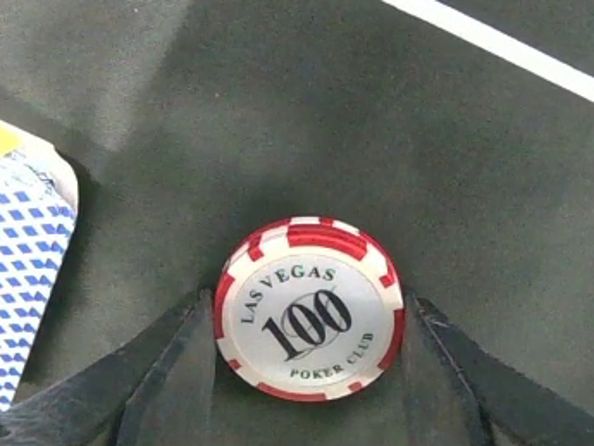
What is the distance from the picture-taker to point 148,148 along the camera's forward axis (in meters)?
0.138

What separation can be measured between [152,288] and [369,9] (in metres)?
0.075

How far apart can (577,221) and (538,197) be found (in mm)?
10

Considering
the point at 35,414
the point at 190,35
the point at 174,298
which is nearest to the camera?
the point at 35,414

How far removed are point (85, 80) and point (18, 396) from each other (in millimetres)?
80

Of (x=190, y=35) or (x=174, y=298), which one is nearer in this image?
(x=190, y=35)

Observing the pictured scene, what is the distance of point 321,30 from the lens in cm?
12.7

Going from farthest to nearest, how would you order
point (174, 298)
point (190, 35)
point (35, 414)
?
point (174, 298) > point (190, 35) > point (35, 414)

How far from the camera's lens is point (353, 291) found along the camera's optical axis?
0.446 feet

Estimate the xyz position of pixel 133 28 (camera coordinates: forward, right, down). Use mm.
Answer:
(128, -31, -37)

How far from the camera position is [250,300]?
13.7cm

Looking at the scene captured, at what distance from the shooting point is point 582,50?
12.6 cm

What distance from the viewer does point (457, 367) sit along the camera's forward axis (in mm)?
99

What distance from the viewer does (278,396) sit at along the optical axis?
147 millimetres

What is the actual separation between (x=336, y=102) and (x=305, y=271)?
3.4cm

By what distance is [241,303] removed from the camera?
137mm

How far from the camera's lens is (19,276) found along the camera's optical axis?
0.421 feet

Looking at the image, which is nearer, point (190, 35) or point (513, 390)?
point (513, 390)

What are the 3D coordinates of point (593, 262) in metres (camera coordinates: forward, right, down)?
(0.142, 0.063, 0.008)

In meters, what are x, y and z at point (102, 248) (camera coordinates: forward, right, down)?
(0.147, -0.042, 0.006)

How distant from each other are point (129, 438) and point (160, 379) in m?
0.017

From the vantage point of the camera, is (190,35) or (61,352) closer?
(190,35)

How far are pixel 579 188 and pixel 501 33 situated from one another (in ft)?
0.118
